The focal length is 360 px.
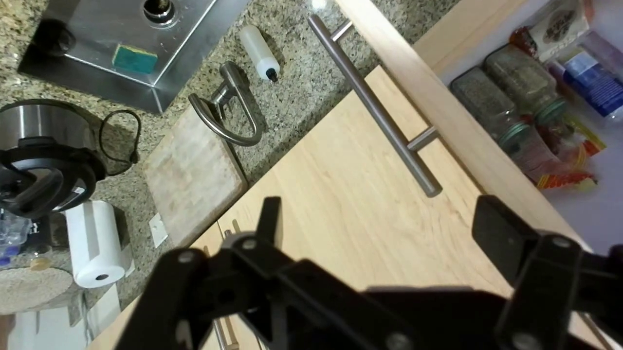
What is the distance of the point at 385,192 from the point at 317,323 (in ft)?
1.327

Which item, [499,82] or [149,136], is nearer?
[499,82]

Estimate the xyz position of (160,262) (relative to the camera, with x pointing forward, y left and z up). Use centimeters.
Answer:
(10.5, 4.5, -2.5)

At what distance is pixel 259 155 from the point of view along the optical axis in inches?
43.27

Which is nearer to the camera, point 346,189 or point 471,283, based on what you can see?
point 471,283

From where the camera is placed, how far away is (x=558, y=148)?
0.502m

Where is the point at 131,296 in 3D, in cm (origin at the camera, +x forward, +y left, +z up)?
(144.2, 73.4, -49.0)

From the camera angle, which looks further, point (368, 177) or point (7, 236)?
point (7, 236)

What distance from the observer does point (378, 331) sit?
7.2 centimetres

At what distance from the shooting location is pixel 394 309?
8.9cm

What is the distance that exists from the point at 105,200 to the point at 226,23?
89.3cm

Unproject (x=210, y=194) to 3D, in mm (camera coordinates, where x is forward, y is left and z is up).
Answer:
(1127, 327, -60)

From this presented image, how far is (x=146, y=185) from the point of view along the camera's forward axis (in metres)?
1.457

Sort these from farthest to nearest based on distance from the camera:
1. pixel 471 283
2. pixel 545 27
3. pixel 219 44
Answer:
pixel 219 44 > pixel 545 27 > pixel 471 283

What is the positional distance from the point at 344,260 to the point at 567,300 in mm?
422

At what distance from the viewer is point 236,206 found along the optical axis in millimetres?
648

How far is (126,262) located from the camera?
1.480 meters

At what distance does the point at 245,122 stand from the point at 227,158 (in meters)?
0.134

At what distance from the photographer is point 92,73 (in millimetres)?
1056

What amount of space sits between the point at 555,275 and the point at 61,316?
2.278 meters

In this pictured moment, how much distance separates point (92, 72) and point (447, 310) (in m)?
1.236

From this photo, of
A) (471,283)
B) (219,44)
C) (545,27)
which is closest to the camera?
(471,283)

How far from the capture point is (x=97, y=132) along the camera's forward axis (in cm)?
113.3
